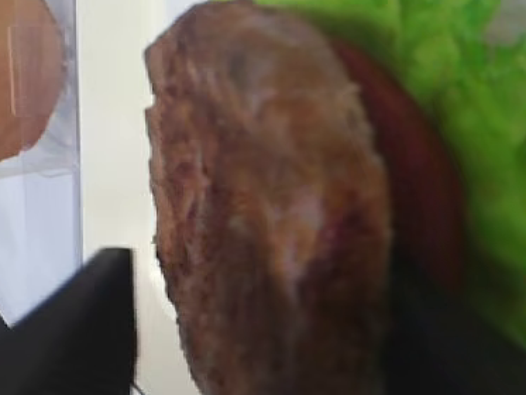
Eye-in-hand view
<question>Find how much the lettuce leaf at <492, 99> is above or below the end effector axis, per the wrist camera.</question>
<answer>0.034 metres up</answer>
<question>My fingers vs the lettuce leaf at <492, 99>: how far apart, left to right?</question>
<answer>0.038 metres to the right</answer>
